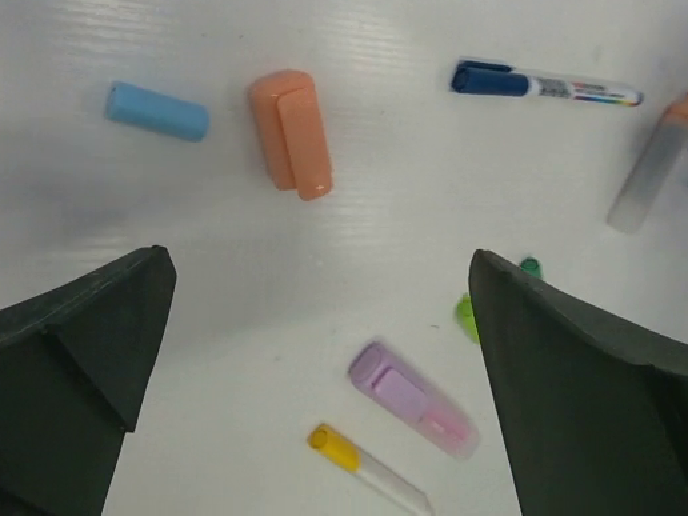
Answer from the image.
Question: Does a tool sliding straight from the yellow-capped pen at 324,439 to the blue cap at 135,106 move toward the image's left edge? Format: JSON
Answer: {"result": "yes"}

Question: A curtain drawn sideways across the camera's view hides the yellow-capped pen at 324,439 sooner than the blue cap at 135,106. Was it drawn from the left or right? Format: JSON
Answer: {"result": "right"}

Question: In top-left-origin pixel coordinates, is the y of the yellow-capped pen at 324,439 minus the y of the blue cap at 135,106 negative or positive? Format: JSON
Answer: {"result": "positive"}

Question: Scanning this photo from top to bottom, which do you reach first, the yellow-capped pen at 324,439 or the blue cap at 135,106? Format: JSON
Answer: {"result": "the blue cap"}

